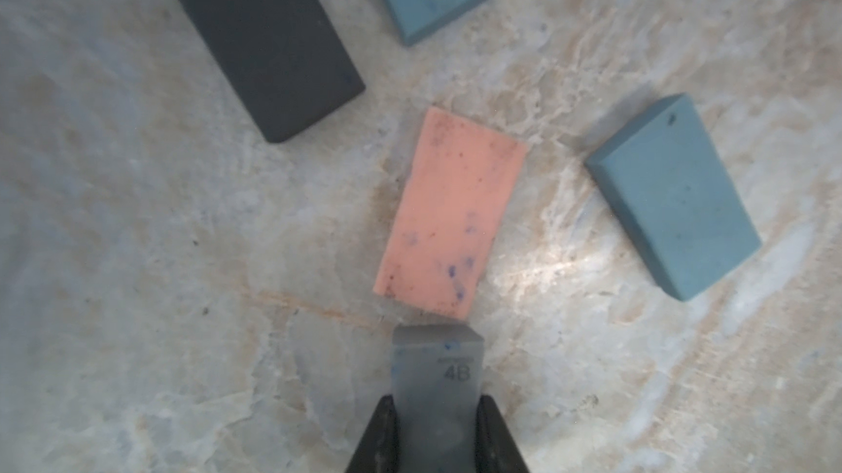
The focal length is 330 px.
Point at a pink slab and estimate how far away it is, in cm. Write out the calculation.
Position in the image: (450, 214)
Edge pixels: (413, 306), (479, 124)
Span in pixels = √((479 - 413)² + (306 - 124)²) = 194 px
Physical span ≈ 4.4 cm
Depth = focal length × physical span / span in pixels = 330 × 4.4 / 194 = 7.5 cm
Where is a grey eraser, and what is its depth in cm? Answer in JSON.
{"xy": [435, 361], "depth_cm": 8.4}
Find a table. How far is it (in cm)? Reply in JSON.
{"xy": [129, 280], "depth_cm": 8.5}
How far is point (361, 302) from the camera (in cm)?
9.1
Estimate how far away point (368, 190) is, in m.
0.085
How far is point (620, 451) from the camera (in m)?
0.108
